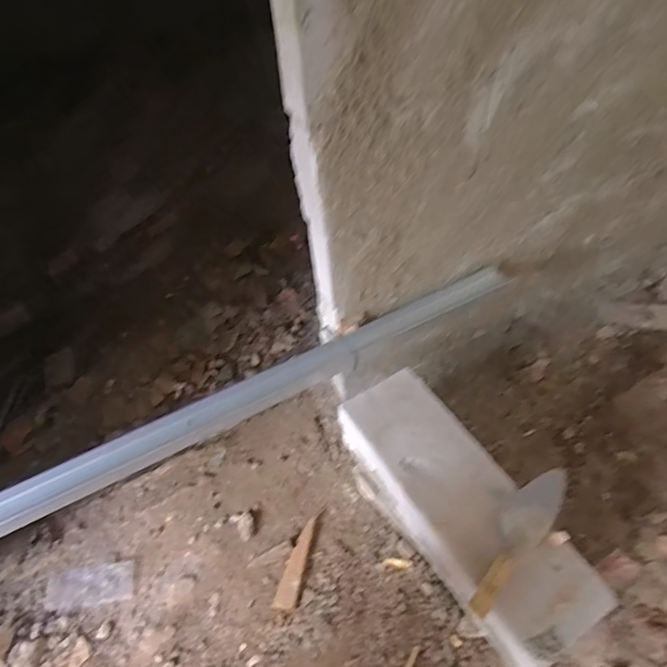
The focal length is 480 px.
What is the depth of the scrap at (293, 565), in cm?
109.5
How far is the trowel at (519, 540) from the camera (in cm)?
87.6
